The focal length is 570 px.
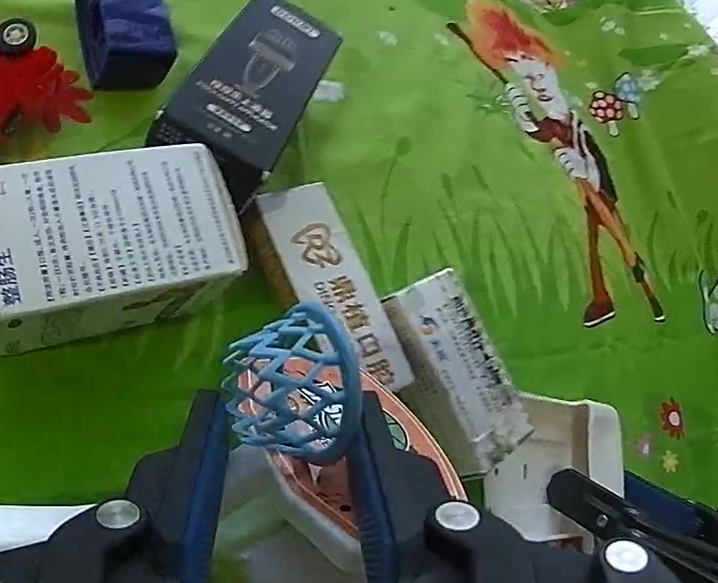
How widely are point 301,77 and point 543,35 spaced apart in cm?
34.0

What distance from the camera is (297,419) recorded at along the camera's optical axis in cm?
10.4

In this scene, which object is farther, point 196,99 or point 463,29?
point 463,29

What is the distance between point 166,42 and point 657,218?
0.38 meters

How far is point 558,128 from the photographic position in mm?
373

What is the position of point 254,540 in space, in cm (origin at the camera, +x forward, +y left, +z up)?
(12.0, 2.2, -5.7)

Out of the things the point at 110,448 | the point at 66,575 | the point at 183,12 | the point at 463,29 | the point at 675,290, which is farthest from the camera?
the point at 675,290

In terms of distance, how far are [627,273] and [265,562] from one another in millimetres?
325

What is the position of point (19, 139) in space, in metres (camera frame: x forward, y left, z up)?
(0.159, 0.110, 0.050)

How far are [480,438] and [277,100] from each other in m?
0.13

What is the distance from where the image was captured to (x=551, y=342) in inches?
11.05

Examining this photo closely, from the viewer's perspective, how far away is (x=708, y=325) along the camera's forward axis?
0.38 meters

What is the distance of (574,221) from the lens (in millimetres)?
337

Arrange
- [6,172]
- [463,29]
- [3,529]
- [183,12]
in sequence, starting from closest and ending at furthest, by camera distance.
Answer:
1. [3,529]
2. [6,172]
3. [183,12]
4. [463,29]

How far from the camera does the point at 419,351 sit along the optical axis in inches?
7.78

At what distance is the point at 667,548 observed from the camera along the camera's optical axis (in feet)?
0.53

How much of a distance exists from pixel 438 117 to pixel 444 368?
0.15 meters

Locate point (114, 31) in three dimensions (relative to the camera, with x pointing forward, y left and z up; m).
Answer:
(0.167, 0.081, 0.088)

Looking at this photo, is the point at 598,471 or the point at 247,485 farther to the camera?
the point at 598,471

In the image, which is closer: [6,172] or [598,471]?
[6,172]

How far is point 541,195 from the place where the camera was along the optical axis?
324 millimetres

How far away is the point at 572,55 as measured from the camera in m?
0.44

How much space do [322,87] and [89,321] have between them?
0.522 ft
